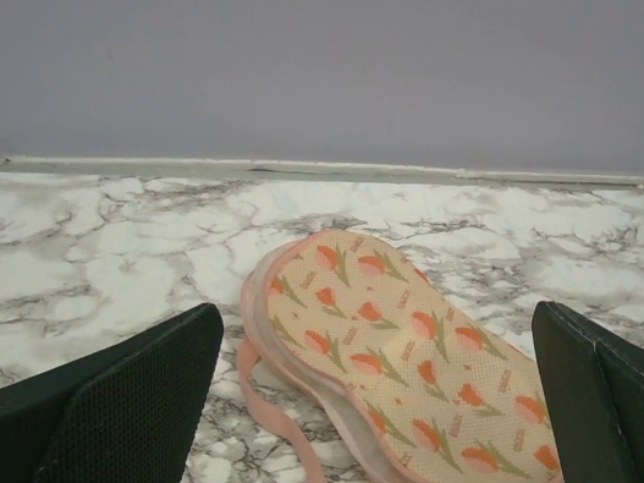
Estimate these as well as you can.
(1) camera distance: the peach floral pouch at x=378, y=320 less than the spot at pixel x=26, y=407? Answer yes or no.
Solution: No
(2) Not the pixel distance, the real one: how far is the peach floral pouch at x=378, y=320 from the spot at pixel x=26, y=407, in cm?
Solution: 41.4 cm
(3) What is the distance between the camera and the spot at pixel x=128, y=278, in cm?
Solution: 53.9 cm
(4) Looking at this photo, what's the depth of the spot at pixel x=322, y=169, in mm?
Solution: 673 mm
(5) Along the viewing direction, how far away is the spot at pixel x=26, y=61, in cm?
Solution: 59.0 cm
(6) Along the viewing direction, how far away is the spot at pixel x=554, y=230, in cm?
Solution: 62.0 cm
